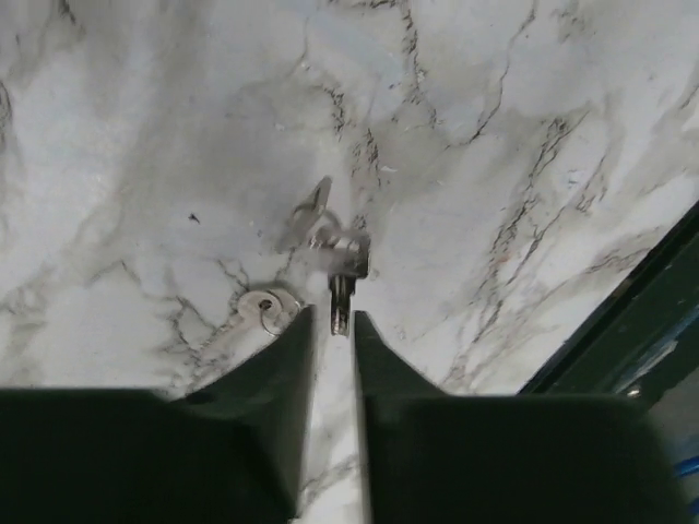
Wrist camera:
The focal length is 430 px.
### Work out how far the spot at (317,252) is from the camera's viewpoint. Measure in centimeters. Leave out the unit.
18.3

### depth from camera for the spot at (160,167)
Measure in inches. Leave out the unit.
5.8

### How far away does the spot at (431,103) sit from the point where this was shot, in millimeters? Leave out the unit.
161

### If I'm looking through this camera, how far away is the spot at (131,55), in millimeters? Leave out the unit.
128

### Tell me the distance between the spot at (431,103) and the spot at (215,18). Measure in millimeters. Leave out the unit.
80

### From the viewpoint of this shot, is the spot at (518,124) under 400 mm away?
yes

